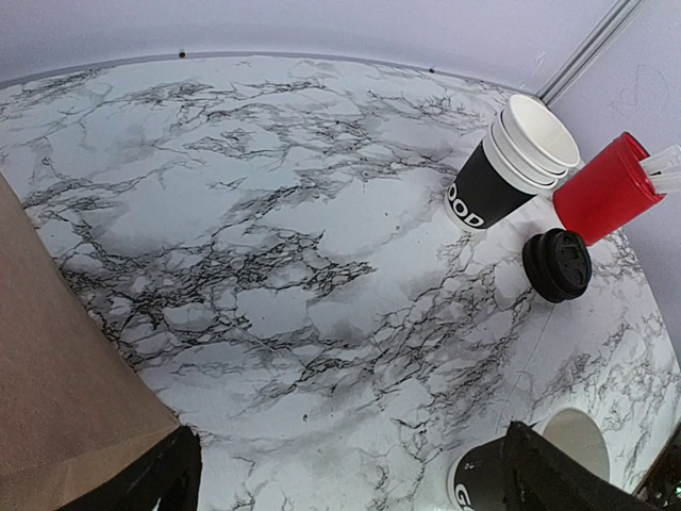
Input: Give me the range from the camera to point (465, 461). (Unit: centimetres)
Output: 24.6 centimeters.
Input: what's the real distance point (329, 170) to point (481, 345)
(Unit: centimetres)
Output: 23.1 centimeters.
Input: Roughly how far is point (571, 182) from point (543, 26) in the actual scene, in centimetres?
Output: 33.0 centimeters.
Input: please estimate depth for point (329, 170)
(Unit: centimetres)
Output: 35.9 centimeters.
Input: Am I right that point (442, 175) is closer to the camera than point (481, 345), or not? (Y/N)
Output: N.
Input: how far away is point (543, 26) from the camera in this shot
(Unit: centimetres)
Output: 50.5 centimeters.
